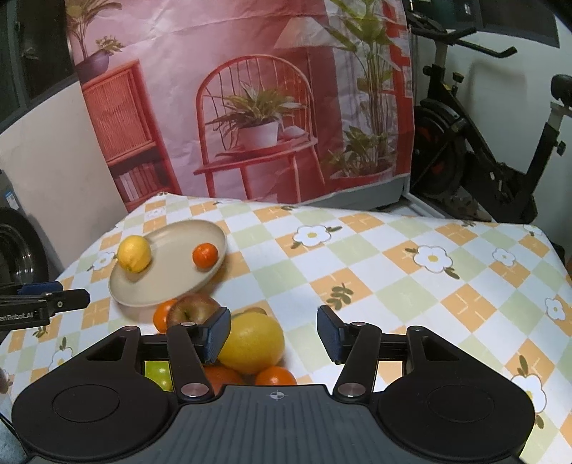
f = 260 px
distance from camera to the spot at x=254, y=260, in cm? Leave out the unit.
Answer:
37.8
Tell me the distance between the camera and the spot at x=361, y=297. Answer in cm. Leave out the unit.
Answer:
29.0
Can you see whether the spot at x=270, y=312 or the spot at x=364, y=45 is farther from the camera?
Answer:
spot at x=364, y=45
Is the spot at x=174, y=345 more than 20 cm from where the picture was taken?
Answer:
no
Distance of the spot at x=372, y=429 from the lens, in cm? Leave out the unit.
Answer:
4.3
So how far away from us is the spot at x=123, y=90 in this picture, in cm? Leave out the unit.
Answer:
61.9
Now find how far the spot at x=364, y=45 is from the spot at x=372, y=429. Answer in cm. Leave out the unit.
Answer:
113.8
